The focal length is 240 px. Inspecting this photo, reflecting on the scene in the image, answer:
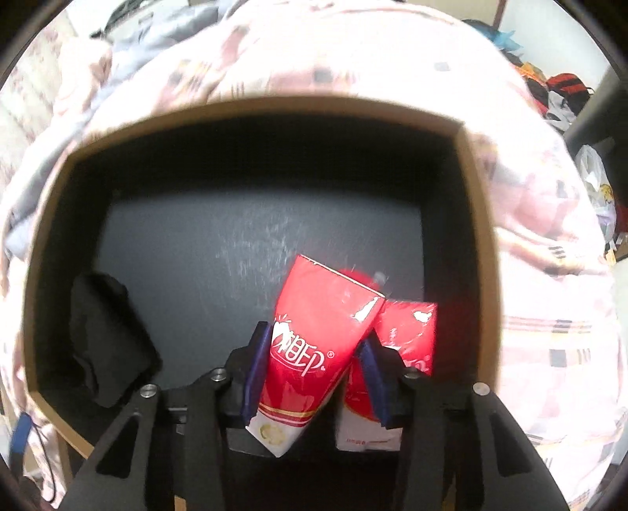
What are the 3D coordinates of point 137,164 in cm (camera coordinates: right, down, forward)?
(-19.9, -12.0, 20.4)

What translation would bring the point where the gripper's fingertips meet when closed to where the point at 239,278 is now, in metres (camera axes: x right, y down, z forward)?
(-0.056, -0.030, 0.047)

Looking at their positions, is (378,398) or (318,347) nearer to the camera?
(378,398)

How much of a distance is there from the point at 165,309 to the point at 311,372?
0.459 feet

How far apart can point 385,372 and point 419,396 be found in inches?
0.76

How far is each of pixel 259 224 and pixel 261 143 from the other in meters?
0.073

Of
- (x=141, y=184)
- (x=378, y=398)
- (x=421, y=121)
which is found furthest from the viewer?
(x=141, y=184)

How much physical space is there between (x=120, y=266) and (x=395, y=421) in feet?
0.838

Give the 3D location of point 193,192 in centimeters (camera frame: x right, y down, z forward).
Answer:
(-11.1, -7.1, 19.8)

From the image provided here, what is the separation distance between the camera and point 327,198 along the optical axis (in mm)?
188

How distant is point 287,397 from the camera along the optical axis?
0.109 m

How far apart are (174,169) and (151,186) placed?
0.033 metres

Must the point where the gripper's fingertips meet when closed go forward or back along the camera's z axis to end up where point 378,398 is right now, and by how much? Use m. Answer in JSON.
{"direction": "back", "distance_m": 0.052}

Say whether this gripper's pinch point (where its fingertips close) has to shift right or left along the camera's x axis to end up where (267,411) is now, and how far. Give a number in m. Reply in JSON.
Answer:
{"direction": "left", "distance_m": 0.026}

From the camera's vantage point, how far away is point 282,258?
178 mm

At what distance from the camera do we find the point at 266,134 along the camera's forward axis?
0.573ft

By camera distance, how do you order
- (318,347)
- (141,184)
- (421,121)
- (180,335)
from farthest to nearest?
(141,184)
(180,335)
(421,121)
(318,347)

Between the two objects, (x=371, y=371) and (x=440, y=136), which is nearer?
(x=371, y=371)

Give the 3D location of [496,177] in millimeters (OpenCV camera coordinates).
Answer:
(133, -67, 130)

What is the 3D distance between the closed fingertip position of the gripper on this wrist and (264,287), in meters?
0.062

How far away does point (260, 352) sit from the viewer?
0.316ft

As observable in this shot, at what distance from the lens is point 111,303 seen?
16.2cm

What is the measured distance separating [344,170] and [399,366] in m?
0.163

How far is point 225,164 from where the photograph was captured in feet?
0.665

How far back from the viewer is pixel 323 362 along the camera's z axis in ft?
0.353

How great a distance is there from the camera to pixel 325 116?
0.494ft

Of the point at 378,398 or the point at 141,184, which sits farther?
the point at 141,184
